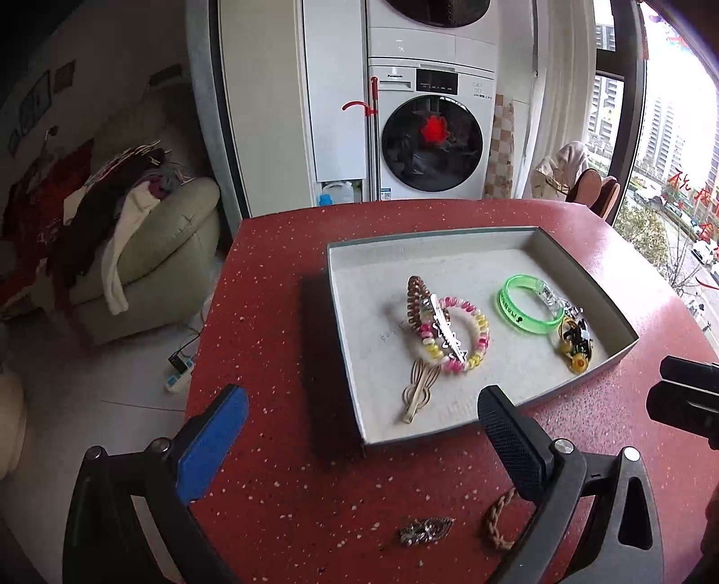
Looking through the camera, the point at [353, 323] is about 251 mm away.
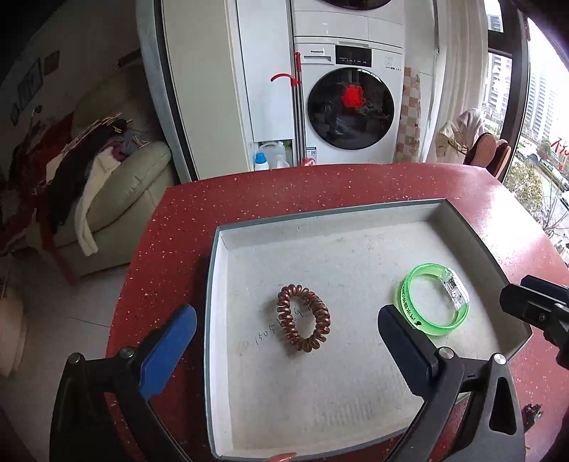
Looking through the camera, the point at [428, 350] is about 64 mm away.
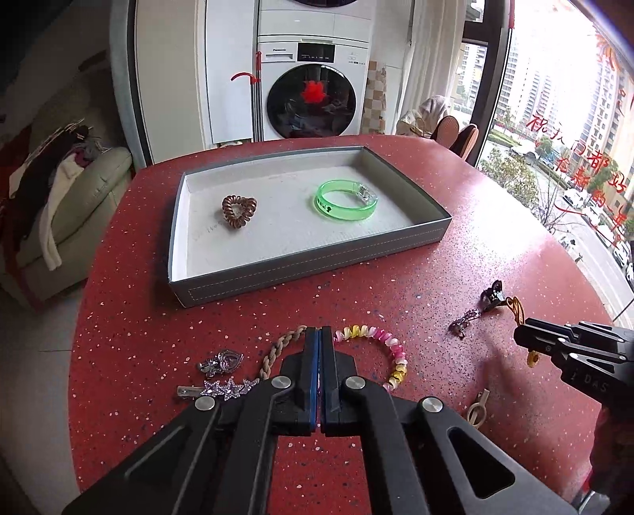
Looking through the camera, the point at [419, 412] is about 61 mm away.
